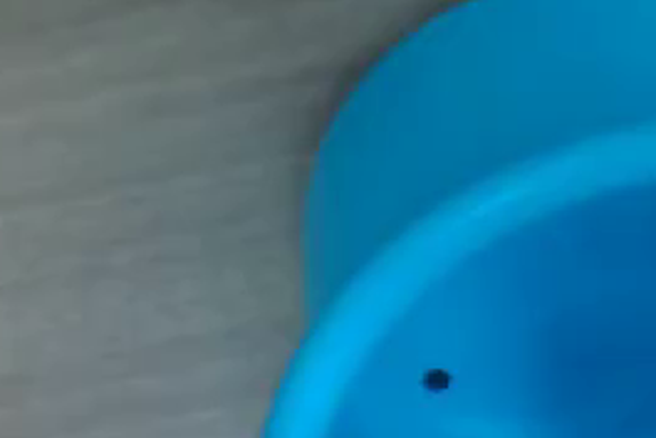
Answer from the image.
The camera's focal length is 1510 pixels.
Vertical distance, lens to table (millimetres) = 210
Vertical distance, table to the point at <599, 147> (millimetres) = 73
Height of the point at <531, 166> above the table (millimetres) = 73
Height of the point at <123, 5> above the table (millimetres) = 0
